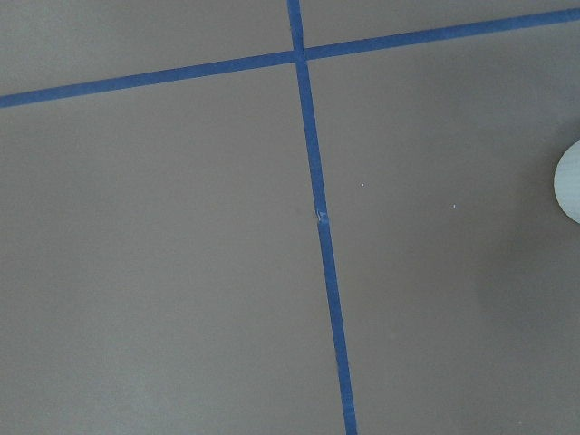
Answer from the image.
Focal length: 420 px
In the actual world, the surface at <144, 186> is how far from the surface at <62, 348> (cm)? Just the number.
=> 16.2
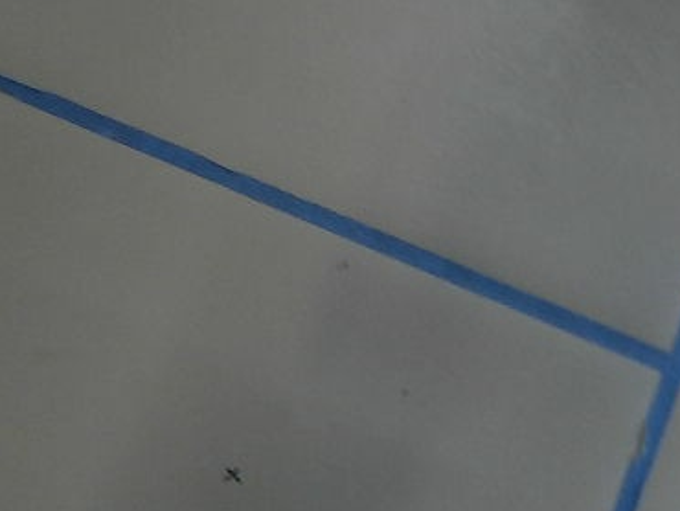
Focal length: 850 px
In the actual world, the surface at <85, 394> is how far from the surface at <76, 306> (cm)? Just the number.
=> 4.1
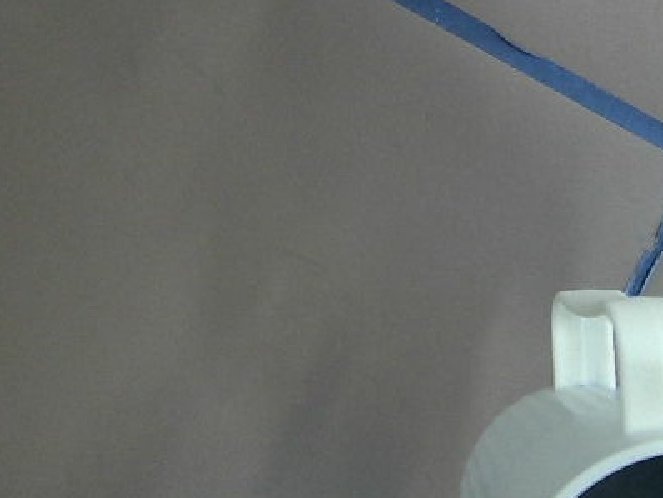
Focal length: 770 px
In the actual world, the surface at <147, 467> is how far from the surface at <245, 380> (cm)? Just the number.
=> 5.4
